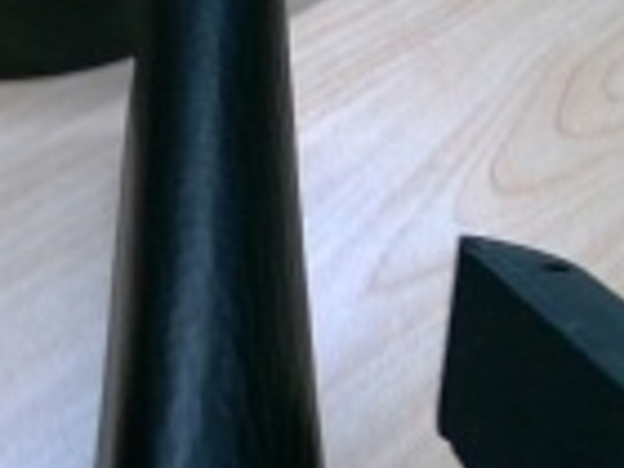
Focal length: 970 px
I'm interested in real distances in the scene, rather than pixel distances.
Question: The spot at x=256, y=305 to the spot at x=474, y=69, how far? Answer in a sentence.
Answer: The segment joining the spot at x=256, y=305 and the spot at x=474, y=69 has a length of 18.8 centimetres.

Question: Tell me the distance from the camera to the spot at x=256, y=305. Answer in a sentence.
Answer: In this image, the depth of the spot at x=256, y=305 is roughly 10.6 centimetres.

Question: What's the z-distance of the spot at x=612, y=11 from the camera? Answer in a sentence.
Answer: The picture puts the spot at x=612, y=11 at a depth of 30.6 centimetres.

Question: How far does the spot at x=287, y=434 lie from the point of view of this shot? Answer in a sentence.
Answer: The spot at x=287, y=434 is at a depth of 9.5 centimetres.

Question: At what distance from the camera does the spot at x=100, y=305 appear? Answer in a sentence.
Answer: The depth of the spot at x=100, y=305 is 20.7 centimetres.

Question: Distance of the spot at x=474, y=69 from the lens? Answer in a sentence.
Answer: The camera sees the spot at x=474, y=69 at a depth of 27.9 centimetres.

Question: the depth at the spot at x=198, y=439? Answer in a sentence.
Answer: Measured from the camera, the spot at x=198, y=439 is 9.1 centimetres away.

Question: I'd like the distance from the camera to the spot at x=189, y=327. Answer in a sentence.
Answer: Looking through the camera, the spot at x=189, y=327 is about 10.1 centimetres away.

